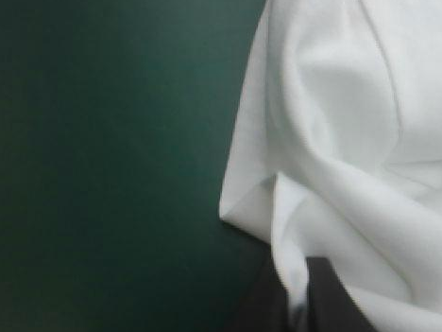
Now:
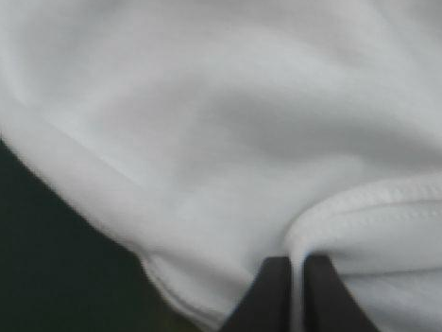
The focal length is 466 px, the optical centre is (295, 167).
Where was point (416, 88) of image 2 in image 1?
out of view
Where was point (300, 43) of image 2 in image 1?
out of view
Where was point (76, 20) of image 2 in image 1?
out of view
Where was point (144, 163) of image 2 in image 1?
out of view
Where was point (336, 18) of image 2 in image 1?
out of view
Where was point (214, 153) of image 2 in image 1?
out of view
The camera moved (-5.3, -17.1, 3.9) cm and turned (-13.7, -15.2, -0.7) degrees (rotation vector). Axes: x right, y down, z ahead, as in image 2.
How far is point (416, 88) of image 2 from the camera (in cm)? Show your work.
Same point in image 1: out of view, so can't triangulate
Depth ≈ 11.9 cm
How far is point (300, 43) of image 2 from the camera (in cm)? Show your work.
Same point in image 1: out of view, so can't triangulate
Depth ≈ 12.4 cm
